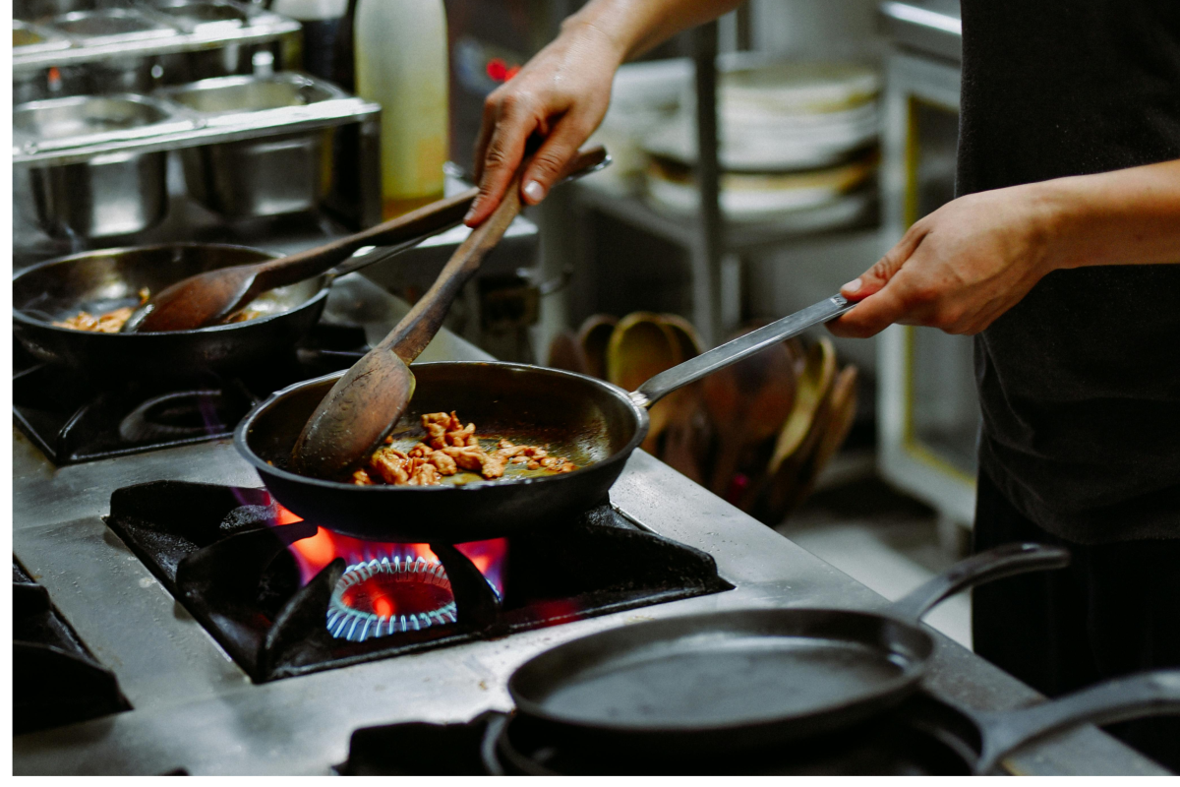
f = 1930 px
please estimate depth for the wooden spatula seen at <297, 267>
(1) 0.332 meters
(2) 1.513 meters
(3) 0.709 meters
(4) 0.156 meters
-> (2) 1.513 meters
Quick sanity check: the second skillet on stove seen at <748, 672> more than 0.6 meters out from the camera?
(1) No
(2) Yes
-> (2) Yes
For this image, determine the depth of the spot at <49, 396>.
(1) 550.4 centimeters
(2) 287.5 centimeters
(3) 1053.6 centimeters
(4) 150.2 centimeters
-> (4) 150.2 centimeters
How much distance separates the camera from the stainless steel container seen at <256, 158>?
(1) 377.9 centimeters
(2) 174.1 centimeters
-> (2) 174.1 centimeters
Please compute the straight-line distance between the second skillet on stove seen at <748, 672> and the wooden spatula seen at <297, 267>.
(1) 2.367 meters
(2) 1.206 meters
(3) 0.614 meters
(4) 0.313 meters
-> (3) 0.614 meters
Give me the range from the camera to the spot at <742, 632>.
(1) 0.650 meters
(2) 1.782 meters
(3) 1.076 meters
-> (3) 1.076 meters
